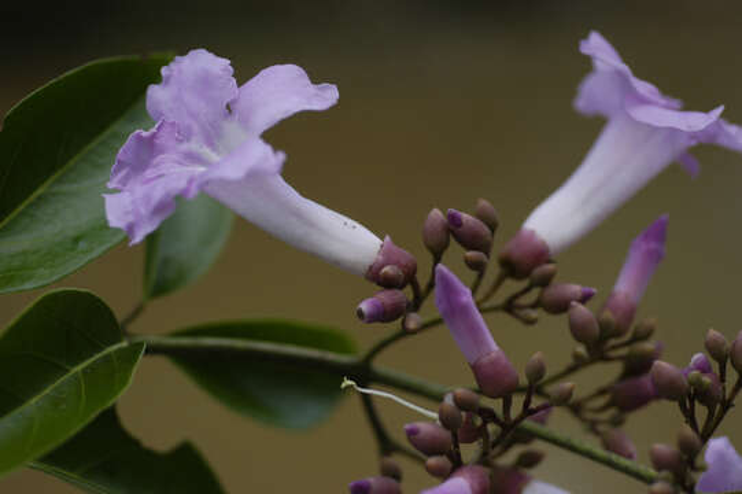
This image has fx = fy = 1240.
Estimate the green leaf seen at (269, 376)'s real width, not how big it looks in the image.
2.6 cm
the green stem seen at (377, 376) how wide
0.3 cm
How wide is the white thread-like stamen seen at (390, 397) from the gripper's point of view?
0.1 cm
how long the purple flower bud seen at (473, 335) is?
2.9 cm
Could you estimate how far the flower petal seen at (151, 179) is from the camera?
23.9 cm
